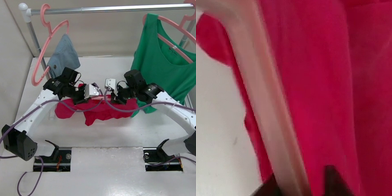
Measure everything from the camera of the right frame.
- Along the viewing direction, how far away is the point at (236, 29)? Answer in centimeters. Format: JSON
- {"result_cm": 11.8}
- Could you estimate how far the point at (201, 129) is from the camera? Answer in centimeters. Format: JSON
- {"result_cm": 34.1}
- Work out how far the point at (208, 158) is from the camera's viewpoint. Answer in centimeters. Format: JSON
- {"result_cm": 33.8}
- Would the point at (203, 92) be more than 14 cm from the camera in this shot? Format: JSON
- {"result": true}
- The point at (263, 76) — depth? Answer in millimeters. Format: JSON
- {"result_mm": 121}
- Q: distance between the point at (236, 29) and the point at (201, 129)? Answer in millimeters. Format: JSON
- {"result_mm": 240}
